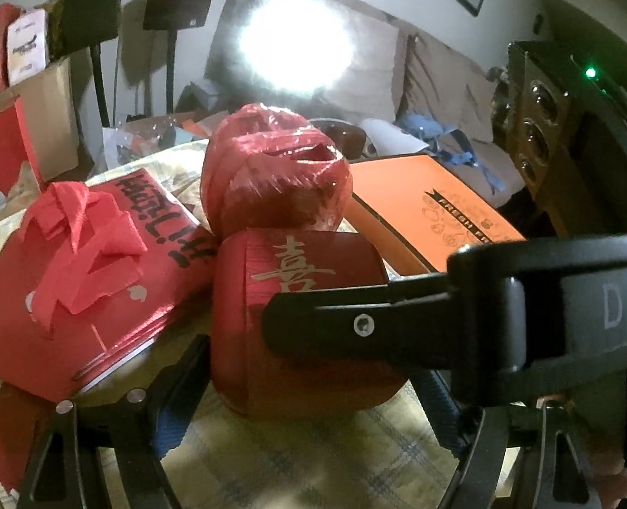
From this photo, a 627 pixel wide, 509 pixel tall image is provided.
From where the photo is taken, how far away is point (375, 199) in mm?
255

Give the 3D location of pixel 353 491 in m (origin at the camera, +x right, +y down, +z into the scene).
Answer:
(0.021, 0.121, 0.103)

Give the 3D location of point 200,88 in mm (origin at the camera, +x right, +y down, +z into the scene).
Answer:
(-354, -533, 721)

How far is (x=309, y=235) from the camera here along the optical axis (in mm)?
114

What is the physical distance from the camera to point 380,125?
73.1cm

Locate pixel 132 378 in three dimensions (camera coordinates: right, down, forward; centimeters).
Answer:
(-9.6, 6.6, 11.5)

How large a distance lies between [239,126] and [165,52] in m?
0.89

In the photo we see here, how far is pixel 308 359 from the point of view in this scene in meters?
0.08

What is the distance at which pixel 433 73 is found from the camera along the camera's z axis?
1050 mm

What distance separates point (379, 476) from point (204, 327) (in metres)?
0.13

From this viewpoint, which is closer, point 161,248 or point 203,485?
point 203,485

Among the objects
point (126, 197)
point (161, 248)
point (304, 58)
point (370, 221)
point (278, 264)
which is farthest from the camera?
point (304, 58)

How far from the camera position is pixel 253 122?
16.1cm

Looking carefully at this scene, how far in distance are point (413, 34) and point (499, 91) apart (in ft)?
4.80

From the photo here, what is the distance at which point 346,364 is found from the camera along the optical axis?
86mm

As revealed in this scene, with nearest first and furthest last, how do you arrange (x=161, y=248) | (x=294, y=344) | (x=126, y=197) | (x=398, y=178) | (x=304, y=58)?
(x=294, y=344) → (x=161, y=248) → (x=126, y=197) → (x=398, y=178) → (x=304, y=58)

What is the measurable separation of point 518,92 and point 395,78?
1161 mm

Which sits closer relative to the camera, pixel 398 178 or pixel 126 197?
pixel 126 197

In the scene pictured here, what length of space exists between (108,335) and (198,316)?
0.189ft

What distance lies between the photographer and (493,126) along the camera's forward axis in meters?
1.64

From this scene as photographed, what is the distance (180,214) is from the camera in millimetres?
176

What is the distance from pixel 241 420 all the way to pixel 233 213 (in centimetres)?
10.8

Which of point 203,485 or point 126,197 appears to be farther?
point 126,197
